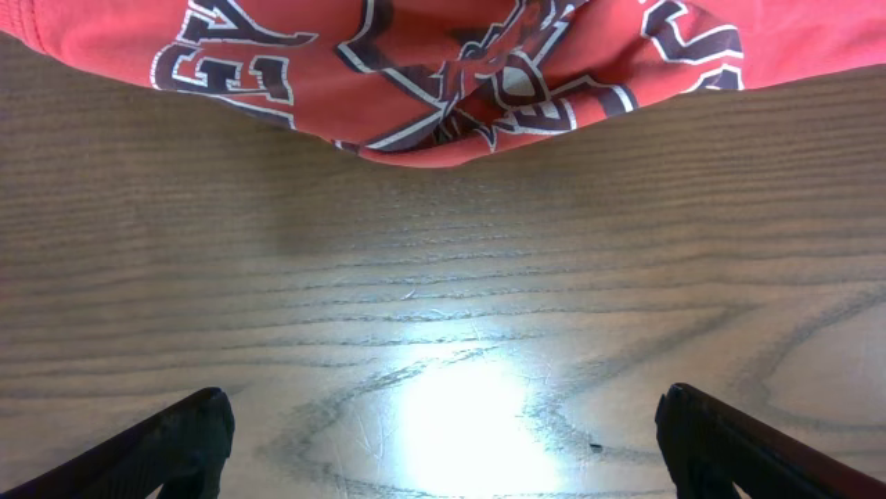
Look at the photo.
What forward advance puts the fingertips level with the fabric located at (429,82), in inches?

Depth-wise, along the approach, the fabric located at (429,82) lies in front of the fingers by 3.4 inches.

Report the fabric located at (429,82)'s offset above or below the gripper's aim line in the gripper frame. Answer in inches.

For the arm to point straight at the fabric located at (429,82), its up/down shift in gripper coordinates is 2.2 inches up.

